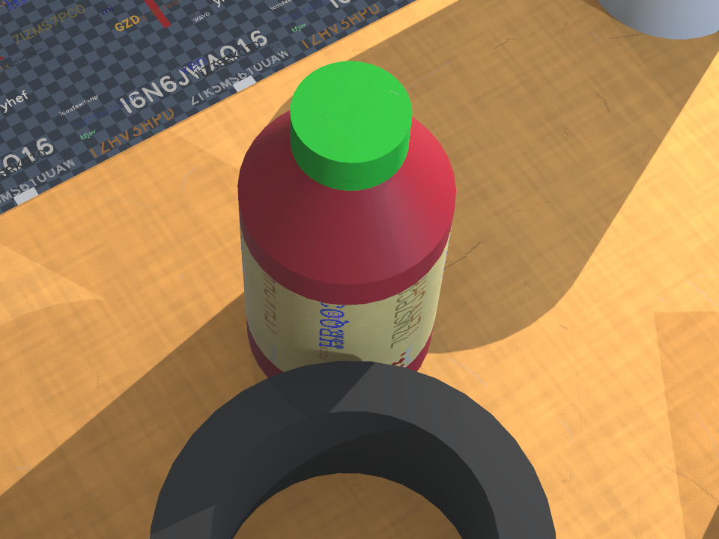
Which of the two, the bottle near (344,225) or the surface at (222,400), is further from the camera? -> The surface at (222,400).
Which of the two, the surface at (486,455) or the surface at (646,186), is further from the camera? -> The surface at (646,186).
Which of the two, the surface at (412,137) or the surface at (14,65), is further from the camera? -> The surface at (14,65).
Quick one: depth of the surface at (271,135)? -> Roughly 39.9 centimetres.
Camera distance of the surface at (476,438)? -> Roughly 40.9 centimetres.
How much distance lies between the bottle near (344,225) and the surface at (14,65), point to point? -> Roughly 117.8 centimetres.
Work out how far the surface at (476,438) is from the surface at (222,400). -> Roughly 9.1 centimetres.
